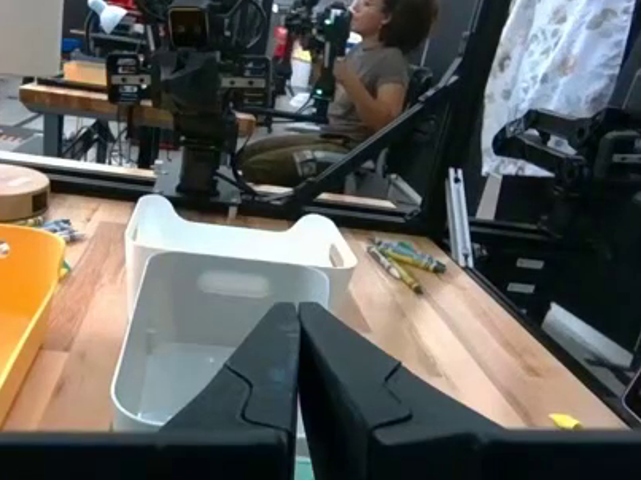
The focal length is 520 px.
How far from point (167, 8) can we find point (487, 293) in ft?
1.65

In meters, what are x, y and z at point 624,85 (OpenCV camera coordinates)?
(1.162, -0.601, 2.151)

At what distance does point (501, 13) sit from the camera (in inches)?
28.50

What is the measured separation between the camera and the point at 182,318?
40.7cm

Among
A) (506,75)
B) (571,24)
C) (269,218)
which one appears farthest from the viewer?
(506,75)

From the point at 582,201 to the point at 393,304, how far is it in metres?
0.46

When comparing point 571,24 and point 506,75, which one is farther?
point 506,75

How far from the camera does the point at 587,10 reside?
2.32 metres

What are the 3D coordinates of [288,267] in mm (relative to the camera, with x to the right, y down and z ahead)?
(-27, 22, 410)

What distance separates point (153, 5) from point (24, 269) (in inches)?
13.48

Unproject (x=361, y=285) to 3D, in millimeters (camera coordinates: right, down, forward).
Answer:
(46, 53, 613)

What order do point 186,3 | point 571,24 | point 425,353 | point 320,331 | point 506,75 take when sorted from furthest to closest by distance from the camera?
1. point 506,75
2. point 571,24
3. point 186,3
4. point 425,353
5. point 320,331

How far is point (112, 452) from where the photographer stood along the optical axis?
0.109ft

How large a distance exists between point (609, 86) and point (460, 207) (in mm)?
1775

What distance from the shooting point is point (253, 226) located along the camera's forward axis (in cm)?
71.5

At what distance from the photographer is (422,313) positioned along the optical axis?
57.3 centimetres

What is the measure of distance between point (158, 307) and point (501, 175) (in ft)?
8.58

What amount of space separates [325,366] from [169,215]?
1.415ft

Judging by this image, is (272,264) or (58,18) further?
(58,18)

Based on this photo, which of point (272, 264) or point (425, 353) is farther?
point (425, 353)

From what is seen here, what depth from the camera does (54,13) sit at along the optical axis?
55.0 cm

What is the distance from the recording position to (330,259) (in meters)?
0.49

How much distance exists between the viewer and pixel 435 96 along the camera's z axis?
75.4 cm
